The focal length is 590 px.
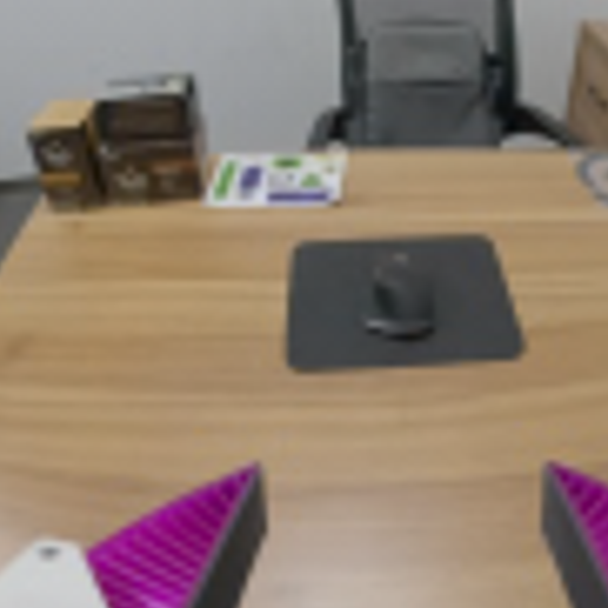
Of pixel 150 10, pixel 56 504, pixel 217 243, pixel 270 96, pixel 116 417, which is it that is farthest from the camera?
pixel 270 96

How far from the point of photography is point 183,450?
54.8 cm

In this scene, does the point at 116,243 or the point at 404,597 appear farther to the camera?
the point at 116,243

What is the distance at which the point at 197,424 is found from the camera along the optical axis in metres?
0.570

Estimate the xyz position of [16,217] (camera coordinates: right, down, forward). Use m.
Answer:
(-1.233, -0.335, 2.240)

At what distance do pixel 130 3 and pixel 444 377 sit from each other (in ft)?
6.009

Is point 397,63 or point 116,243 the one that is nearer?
point 116,243

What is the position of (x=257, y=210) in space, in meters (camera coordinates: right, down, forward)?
(-0.068, -0.129, 0.813)

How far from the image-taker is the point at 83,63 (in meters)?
1.969

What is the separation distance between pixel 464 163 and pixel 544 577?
637 mm

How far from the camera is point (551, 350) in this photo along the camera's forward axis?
0.589 meters

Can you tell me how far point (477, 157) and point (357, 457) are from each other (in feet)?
1.841

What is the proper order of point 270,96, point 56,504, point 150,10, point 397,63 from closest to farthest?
point 56,504 < point 397,63 < point 150,10 < point 270,96

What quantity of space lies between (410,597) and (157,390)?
0.327 m

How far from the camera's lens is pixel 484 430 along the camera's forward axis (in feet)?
1.746

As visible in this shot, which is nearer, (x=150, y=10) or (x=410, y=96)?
(x=410, y=96)

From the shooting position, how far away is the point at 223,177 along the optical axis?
2.889ft

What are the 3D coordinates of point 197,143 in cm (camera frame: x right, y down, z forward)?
(-15.8, -22.4, 80.5)

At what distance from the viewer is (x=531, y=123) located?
1.277m

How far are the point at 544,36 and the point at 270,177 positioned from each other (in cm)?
144.1

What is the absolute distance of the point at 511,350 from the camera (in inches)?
23.40

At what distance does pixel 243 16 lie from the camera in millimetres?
1825

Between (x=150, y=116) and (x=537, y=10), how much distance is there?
5.095 ft
